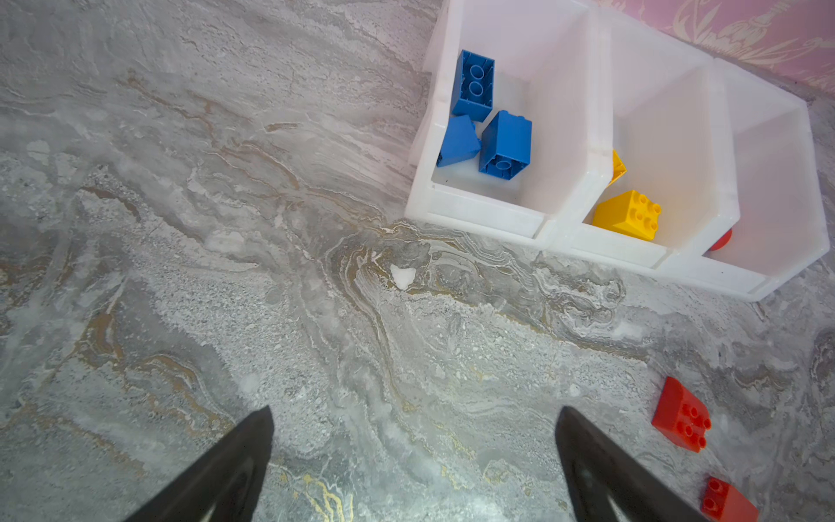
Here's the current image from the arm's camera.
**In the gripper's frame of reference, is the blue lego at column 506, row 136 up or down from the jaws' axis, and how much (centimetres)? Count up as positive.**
6.1

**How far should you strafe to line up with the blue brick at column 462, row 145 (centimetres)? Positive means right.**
4.4

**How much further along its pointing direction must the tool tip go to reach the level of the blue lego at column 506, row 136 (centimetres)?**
19.5

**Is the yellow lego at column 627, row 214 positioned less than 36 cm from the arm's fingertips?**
Yes

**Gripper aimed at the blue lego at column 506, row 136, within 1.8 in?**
No

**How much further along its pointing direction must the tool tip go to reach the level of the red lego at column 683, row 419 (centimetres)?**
10.6

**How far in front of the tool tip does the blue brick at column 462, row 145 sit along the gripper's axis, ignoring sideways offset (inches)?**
7.8

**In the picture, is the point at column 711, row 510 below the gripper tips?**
Yes

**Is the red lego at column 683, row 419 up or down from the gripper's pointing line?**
down

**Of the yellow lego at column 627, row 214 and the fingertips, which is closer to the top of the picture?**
The yellow lego at column 627, row 214

